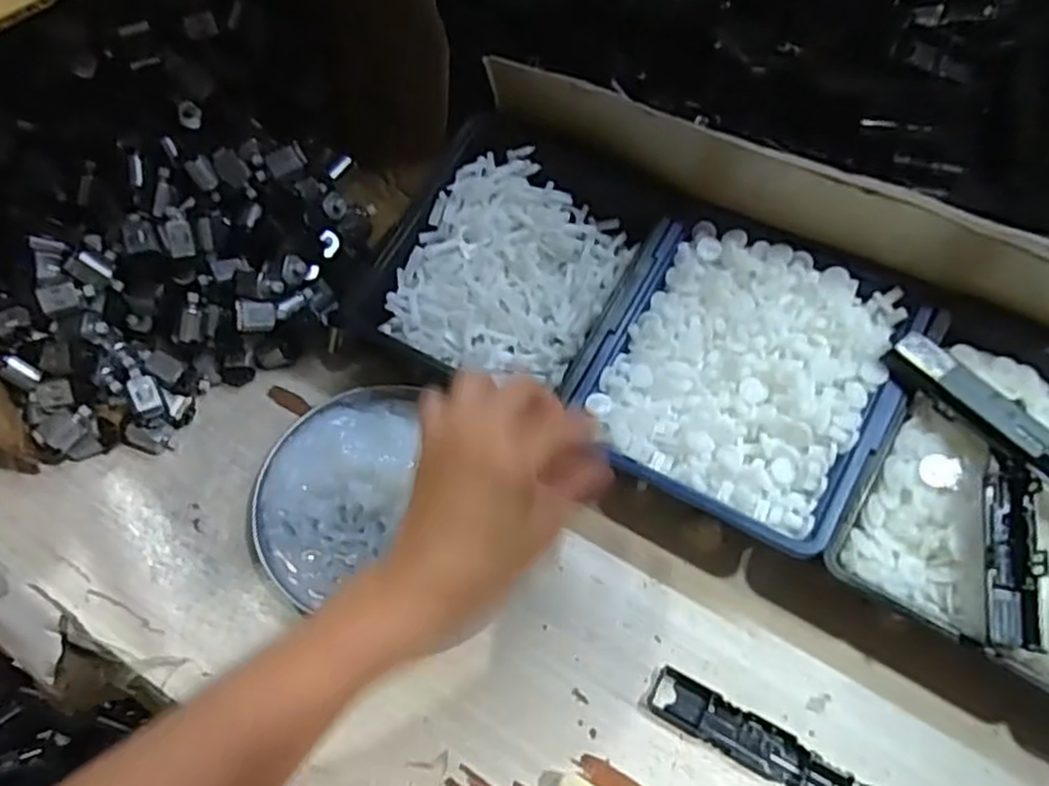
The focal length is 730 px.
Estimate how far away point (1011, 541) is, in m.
0.33
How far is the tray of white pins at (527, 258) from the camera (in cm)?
43.7
